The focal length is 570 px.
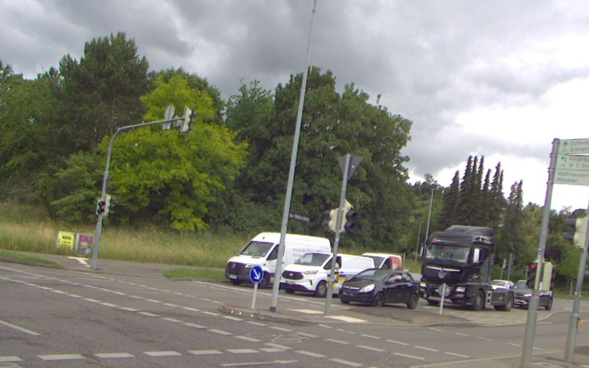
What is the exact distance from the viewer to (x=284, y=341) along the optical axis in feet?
33.0

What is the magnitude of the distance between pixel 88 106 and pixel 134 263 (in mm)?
20027

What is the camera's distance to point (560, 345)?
587 inches

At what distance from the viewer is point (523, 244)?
252 feet

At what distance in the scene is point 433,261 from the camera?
86.6ft

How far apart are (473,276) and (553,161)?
1677 cm

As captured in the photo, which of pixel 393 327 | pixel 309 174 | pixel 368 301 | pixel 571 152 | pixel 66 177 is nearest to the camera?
pixel 571 152

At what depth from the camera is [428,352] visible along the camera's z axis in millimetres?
10787

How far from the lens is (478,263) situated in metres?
25.3

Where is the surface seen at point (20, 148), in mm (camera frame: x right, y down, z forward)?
(-26873, -3227, 57045)

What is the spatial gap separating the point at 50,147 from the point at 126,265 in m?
21.9

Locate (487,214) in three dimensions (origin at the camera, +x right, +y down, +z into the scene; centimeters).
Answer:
(2626, 409, 7770)

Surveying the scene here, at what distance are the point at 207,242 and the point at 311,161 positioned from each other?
13.7 meters

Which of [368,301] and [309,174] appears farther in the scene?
[309,174]

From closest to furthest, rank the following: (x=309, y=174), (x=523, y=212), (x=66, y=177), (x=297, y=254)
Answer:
1. (x=297, y=254)
2. (x=66, y=177)
3. (x=309, y=174)
4. (x=523, y=212)

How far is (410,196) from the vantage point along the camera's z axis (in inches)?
2545

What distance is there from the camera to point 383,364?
28.2 ft

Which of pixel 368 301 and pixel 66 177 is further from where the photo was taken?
pixel 66 177

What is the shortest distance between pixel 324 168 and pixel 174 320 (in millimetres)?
39858

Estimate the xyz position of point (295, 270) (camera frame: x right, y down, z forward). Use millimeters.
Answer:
(49, 3495, 23837)

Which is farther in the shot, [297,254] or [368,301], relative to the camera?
[297,254]

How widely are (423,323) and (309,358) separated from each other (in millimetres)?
8604

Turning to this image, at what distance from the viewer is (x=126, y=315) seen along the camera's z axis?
11125 millimetres
